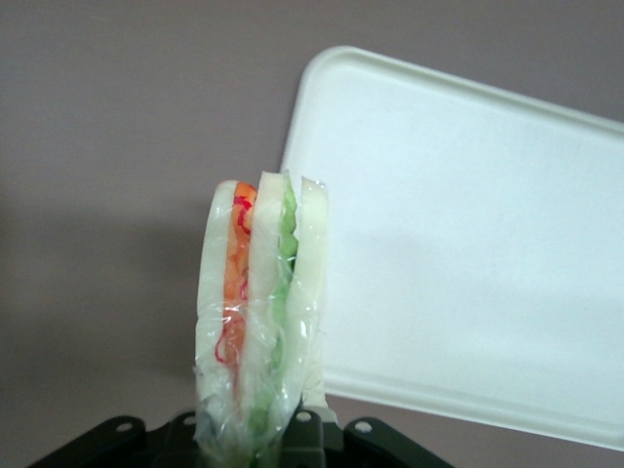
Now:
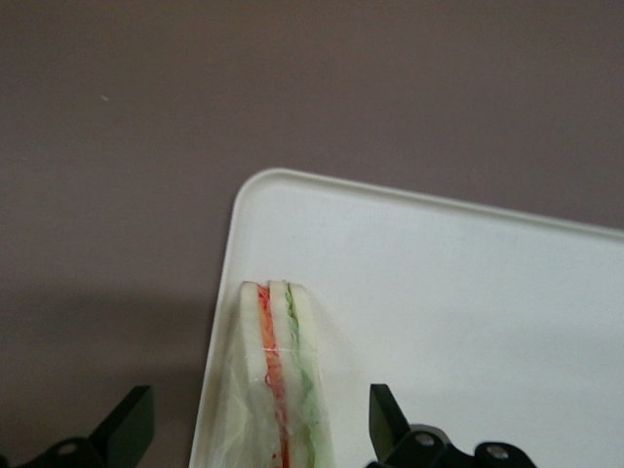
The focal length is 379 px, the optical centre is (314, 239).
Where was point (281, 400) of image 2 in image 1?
moved
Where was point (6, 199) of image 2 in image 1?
[81, 56]
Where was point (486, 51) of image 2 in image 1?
out of view
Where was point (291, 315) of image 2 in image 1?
moved
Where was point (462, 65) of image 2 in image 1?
out of view
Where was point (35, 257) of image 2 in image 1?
[110, 118]
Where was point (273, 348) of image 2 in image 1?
moved
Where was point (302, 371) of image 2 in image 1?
moved
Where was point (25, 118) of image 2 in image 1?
out of view
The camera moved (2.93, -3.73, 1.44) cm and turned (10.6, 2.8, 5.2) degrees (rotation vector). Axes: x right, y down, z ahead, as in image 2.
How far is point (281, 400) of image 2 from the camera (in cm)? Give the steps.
In image 1: it moved, so can't triangulate
Depth by eye ≈ 20.9 cm
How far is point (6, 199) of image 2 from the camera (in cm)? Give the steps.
In image 1: (81, 56)
Lens distortion: small
With the camera's turn undone = (81, 56) rotated by (-10.6, -2.8, -5.2) degrees = (58, 153)
Disparity in x = 58 - 6 = 52 px
Pixels from centre = 58 - 314 = -256 px
Depth = (focal length · move right - pixels from centre · move ahead) / disparity = (379 · 2.93 - (-256) · 1.44) / 52 = (1110.47 - (-368.64)) / 52 = 1479.11 / 52 = 28.4 cm
